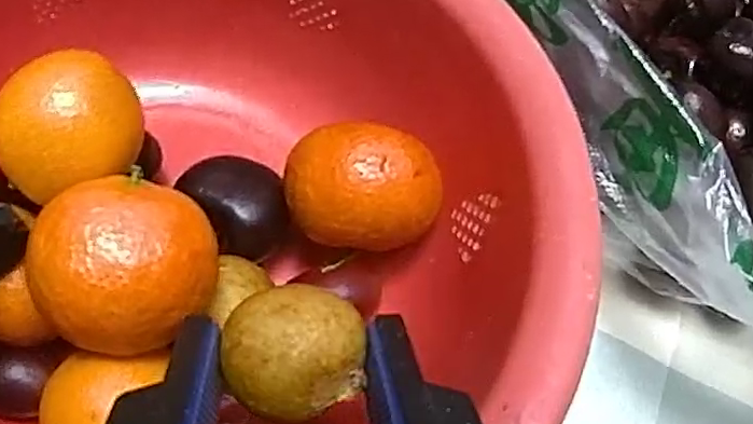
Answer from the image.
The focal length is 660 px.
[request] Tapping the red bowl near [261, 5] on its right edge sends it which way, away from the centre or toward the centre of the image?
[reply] away from the centre
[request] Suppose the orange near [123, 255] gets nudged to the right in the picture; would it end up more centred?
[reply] yes
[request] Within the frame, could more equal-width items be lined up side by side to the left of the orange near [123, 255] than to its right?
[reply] no
